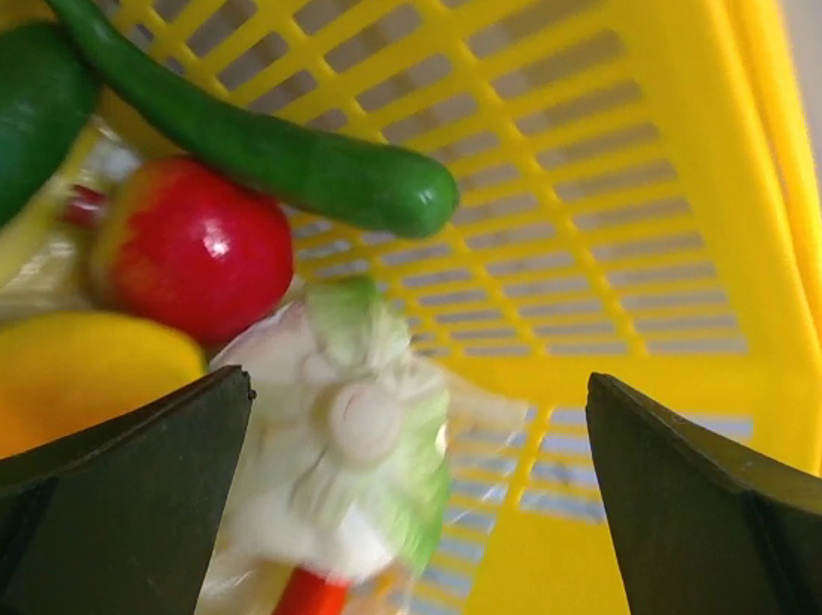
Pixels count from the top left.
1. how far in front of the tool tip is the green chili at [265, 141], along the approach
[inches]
3.7in.
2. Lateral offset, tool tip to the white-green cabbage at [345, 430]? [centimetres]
Left by 3.1cm.
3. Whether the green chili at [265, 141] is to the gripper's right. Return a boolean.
False
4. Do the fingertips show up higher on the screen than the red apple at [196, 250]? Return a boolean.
False.
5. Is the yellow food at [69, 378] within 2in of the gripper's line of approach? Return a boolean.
False
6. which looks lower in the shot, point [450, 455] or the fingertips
Point [450, 455].
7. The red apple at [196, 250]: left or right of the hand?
Left.
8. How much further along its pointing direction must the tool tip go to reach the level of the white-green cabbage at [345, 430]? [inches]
1.1in.
